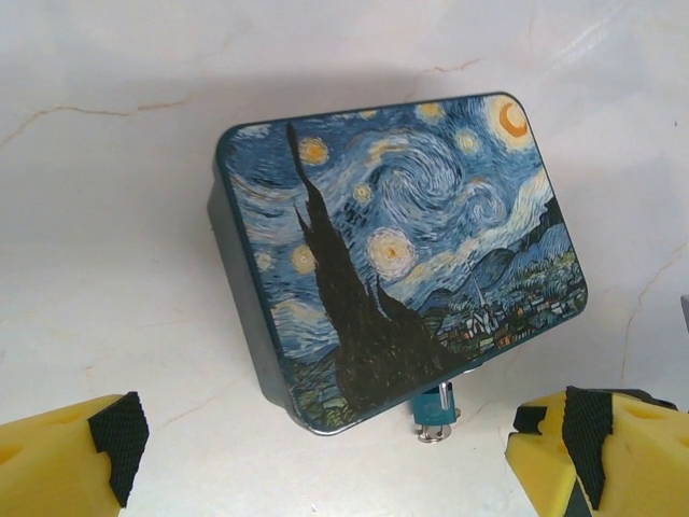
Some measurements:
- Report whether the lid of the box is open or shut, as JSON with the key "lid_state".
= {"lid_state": "shut"}
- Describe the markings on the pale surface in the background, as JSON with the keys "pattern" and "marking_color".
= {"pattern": "marble-like veins", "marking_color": "light brown"}
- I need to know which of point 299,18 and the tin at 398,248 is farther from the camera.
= point 299,18
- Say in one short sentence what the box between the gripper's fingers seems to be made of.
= It seems to be made of painted metal.
